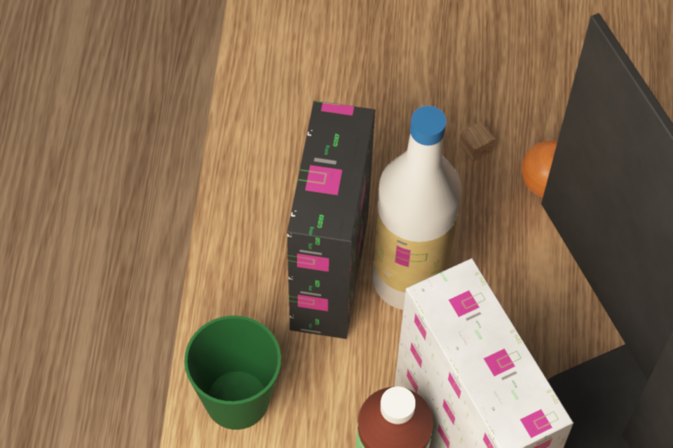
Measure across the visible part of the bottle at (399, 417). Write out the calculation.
Physical size ≈ 6.6 cm
Edges: (358, 417), (432, 417)
Size in pixels = 432 - 358 = 74 px
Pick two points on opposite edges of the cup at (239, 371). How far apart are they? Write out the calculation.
Physical size ≈ 10.6 cm
Edges: (210, 321), (264, 414)
Size in pixels = √((264 - 210)² + (414 - 321)²) = 108 px
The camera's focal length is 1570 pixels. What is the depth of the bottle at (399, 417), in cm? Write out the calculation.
Distance from the camera = focal length × physical size / size in pixels = 1570 × 6.6 / 74 = 140.0 cm
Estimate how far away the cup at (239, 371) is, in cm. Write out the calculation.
Distance from the camera = focal length × physical size / size in pixels = 1570 × 10.6 / 108 = 154.1 cm
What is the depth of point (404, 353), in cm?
146.1
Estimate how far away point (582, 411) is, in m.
1.531
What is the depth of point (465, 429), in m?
1.366
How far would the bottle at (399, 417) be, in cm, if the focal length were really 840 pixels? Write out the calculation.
Distance from the camera = focal length × physical size / size in pixels = 840 × 6.6 / 74 = 74.9 cm
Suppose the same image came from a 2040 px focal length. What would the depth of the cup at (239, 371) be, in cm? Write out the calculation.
Distance from the camera = focal length × physical size / size in pixels = 2040 × 10.6 / 108 = 200.2 cm
